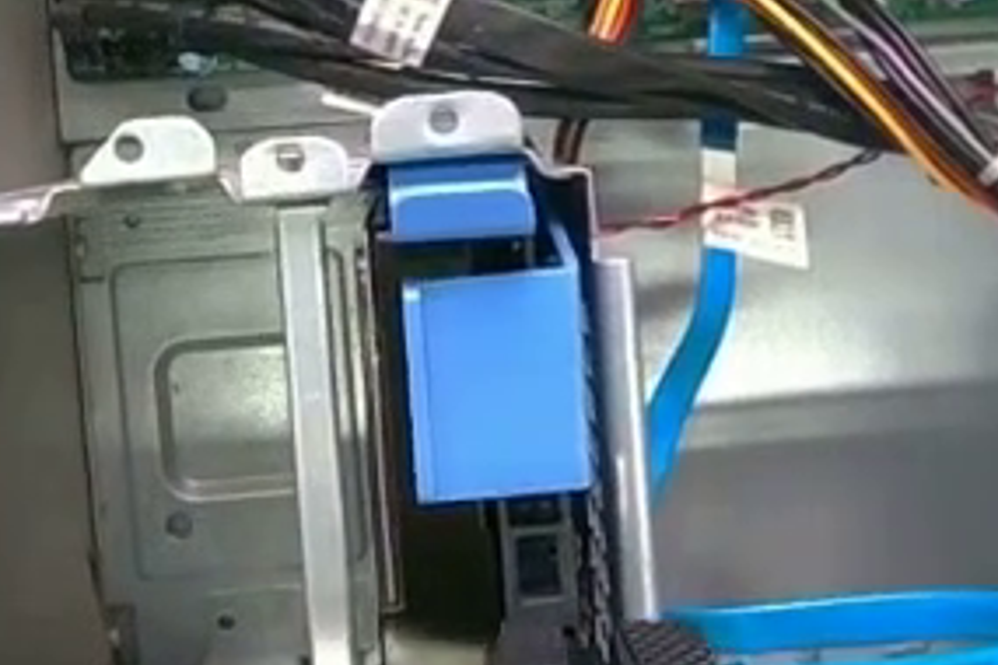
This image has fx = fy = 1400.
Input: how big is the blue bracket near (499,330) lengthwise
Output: 39 mm
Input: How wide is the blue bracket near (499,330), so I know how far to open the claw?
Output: 21 mm
